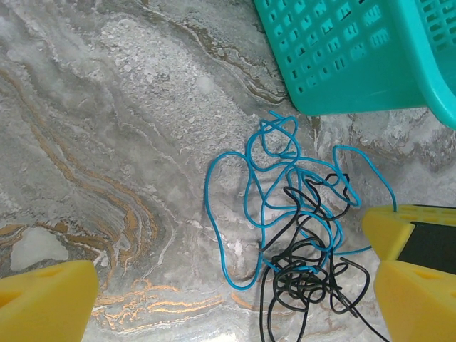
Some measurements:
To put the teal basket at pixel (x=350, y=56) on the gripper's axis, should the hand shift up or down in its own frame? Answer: up
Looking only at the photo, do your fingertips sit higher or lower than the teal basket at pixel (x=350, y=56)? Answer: lower
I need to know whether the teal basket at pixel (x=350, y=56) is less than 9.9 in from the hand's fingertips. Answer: yep
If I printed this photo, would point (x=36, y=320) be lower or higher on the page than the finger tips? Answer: lower
